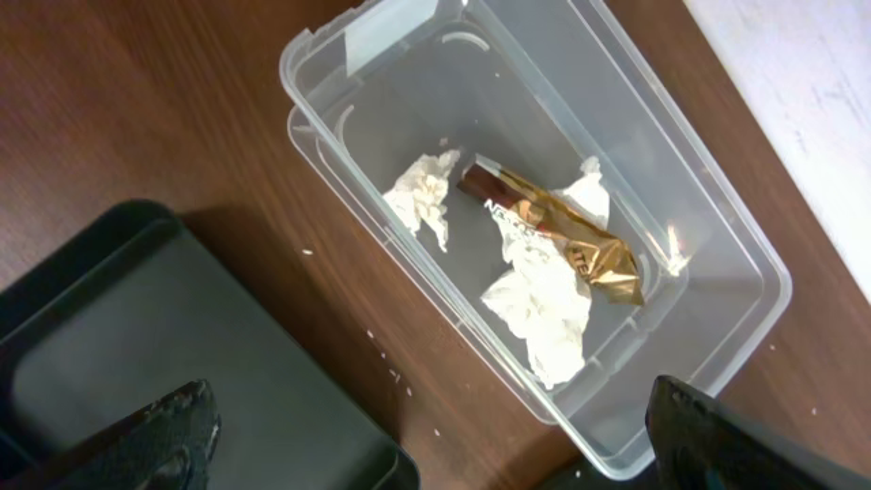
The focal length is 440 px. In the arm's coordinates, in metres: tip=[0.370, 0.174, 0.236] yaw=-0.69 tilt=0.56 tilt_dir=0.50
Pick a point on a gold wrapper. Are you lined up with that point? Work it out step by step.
Gold wrapper: pixel (565, 238)
Going straight down, the gripper lands at: (362, 308)
Offset right in the picture ≈ 0.144 m
Offset up in the picture ≈ 0.054 m
Picture right, in the arm's axes = (cos(yaw), sin(yaw)) = (cos(-0.69), sin(-0.69)) = (0.771, -0.637)
Picture up, in the arm's axes = (-sin(yaw), cos(yaw)) = (0.637, 0.771)
Move = offset right × picture right + offset up × picture up = 0.144 × (0.771, -0.637) + 0.054 × (0.637, 0.771) = (0.145, -0.050) m
Goal = tip + move = (0.370, 0.174) + (0.145, -0.050) = (0.515, 0.124) m
Distance to move = √(0.145² + (-0.050)²) = 0.153 m
Lined up (within 0.02 m)? 0.153 ≥ 0.02, so no
